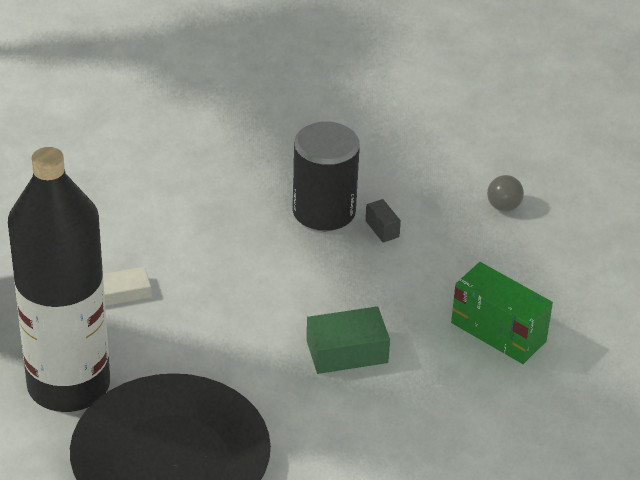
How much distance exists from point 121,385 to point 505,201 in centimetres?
51.4

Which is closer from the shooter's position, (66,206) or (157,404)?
(66,206)

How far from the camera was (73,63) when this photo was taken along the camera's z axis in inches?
92.90

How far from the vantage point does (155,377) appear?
1.940 m

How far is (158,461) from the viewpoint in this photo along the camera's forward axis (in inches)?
73.99

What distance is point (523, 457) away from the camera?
1903mm

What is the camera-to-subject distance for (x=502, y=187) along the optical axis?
7.051ft

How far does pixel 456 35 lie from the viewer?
2.427 meters

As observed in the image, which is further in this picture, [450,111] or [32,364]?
[450,111]

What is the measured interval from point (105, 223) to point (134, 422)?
1.027ft

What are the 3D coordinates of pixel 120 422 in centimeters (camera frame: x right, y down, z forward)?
(-20.5, 18.8, 191.0)

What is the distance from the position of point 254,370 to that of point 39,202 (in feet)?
1.125

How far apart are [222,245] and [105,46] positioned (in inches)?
15.91

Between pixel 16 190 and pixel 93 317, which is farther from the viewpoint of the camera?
pixel 16 190

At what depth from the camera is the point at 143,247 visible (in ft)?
6.939

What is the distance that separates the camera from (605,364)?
2002 millimetres

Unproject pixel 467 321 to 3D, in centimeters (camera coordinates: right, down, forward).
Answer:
(16.1, 8.9, 202.0)
